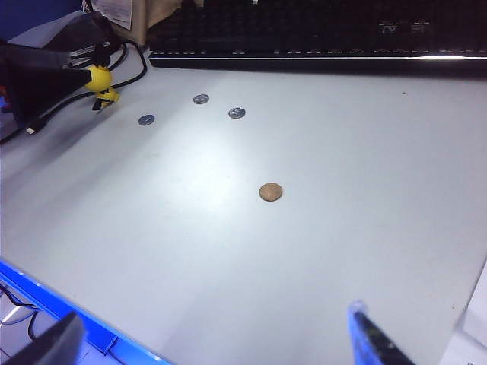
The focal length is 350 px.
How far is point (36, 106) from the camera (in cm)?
32.0
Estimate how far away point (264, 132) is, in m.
0.353
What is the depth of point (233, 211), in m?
0.289
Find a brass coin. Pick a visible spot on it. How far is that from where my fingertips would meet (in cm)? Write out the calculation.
Where the fingertips would meet: at (215, 316), depth ≈ 9.6 cm
Brass coin: at (270, 192), depth ≈ 29.7 cm
Forward = object depth - fingertip depth = 29.7 - 9.6 = 20.1 cm
Right of the fingertips ≈ 2.8 cm
Down from the fingertips ≈ -2.7 cm
Distance = sqrt(forward^2 + right^2 + down^2) = sqrt(20.1^2 + 2.8^2 + (-2.7)^2) = 20.5 cm
